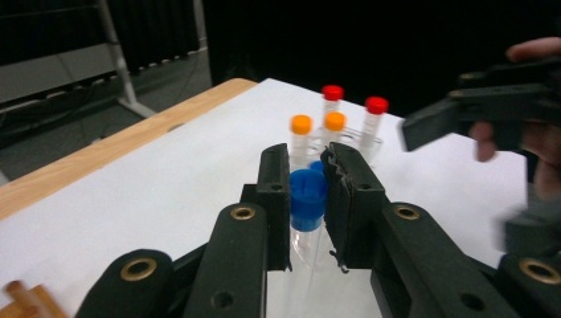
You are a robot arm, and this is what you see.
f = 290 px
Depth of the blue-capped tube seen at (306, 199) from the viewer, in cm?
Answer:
8.8
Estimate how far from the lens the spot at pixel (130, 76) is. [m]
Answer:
2.154
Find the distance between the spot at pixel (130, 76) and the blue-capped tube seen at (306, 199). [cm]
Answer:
244.5
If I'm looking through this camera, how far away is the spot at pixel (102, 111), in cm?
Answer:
171.9
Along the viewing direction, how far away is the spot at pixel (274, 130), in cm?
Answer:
48.8
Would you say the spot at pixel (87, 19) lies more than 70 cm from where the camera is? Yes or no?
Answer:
Yes
